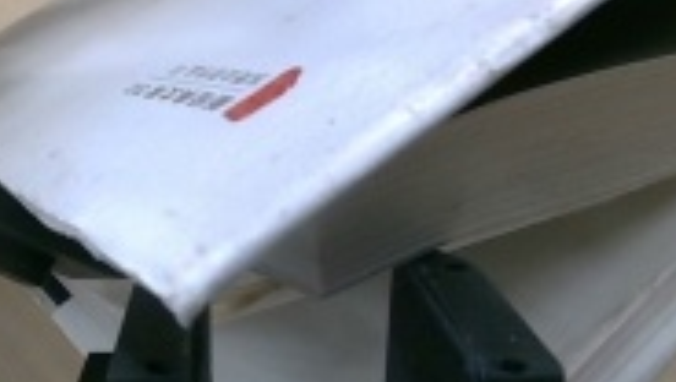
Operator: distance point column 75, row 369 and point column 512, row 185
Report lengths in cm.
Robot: 11 cm.
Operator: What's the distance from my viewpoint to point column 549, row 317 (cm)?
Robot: 17 cm.
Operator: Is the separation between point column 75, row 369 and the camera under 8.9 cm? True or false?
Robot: False.
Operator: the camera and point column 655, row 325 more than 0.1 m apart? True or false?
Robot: True.
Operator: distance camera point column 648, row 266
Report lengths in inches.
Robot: 7 in.
